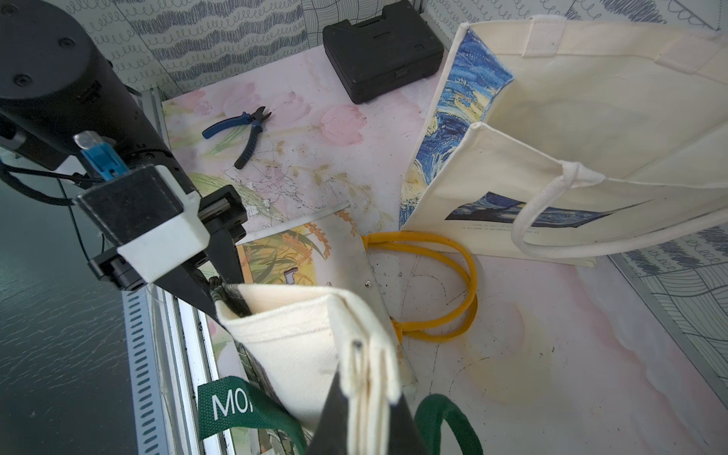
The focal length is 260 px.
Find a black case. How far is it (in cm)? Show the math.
Pixel: (382, 52)
Edge pixels: (334, 68), (430, 29)
Span in pixels = √((430 − 334)² + (68 − 29)²) = 104 px
Real span ≈ 23.6 cm
Distance = focal length × real span / span in pixels = 260 × 23.6 / 104 = 59.0 cm
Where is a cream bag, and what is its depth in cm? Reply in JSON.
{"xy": [592, 133], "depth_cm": 36.8}
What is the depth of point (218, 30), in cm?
58.0
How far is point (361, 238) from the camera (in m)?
0.47
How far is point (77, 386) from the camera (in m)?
0.41
